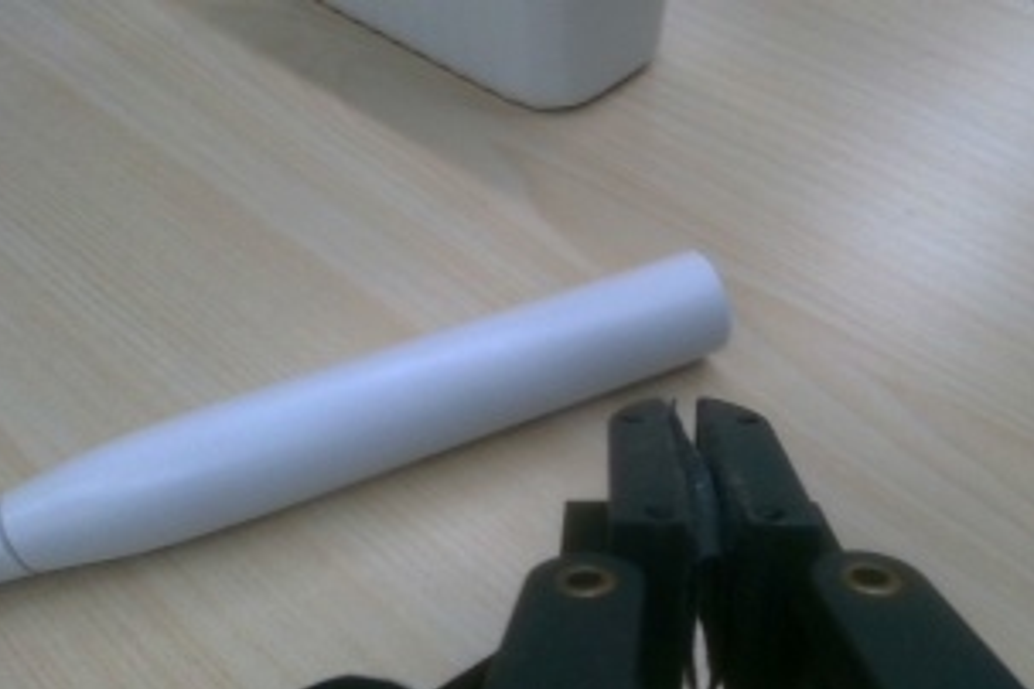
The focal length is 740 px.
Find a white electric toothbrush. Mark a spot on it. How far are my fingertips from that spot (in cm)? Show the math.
Where the fingertips would meet: at (671, 452), depth ≈ 11.2 cm
White electric toothbrush: at (353, 417), depth ≈ 15.1 cm
Forward = object depth − fingertip depth = 15.1 − 11.2 = 3.9 cm
Right of the fingertips ≈ -6.2 cm
Down from the fingertips ≈ -0.5 cm
Total distance = √(forward² + right² + down²) = √(3.9² + (-6.2)² + (-0.5)²) = 7.3 cm
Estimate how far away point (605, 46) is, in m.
0.24
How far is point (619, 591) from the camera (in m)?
0.07
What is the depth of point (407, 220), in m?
0.21
